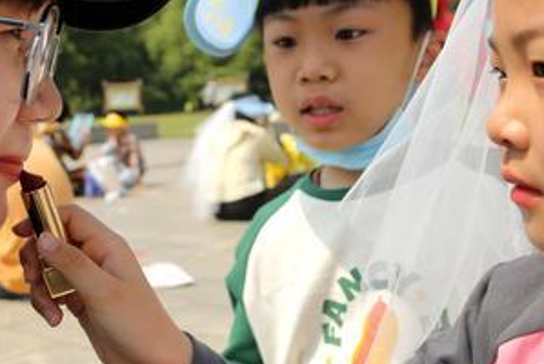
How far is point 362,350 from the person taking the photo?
1.98m

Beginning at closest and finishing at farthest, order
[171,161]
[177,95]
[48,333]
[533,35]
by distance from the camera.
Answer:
[533,35] → [48,333] → [171,161] → [177,95]

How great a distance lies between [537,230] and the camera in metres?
1.20

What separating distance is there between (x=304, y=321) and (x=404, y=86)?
0.64 m

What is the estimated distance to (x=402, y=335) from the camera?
6.16 ft

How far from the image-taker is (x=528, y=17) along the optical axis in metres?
1.16

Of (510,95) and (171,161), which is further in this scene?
(171,161)

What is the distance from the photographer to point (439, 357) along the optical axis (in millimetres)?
1502

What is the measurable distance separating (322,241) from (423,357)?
662mm

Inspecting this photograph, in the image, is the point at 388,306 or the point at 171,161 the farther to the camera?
the point at 171,161

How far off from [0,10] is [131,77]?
42.4 m

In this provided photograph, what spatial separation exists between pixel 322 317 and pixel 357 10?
722mm

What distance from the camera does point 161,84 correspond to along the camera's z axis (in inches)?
1699

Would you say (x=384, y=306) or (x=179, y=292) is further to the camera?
(x=179, y=292)

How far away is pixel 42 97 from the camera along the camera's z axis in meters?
1.23

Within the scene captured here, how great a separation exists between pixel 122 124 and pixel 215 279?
21.2 feet

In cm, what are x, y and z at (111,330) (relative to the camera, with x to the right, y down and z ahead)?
(-23, 21, 131)

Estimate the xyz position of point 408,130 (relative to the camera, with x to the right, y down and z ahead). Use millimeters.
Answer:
(267, -103, 1861)

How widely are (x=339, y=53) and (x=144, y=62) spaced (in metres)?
42.7

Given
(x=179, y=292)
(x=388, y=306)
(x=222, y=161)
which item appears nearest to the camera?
(x=388, y=306)

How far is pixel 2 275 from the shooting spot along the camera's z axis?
18.3ft

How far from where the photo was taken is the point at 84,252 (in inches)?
54.1

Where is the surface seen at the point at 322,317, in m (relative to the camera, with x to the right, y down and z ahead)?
(0.11, 0.30, 2.11)
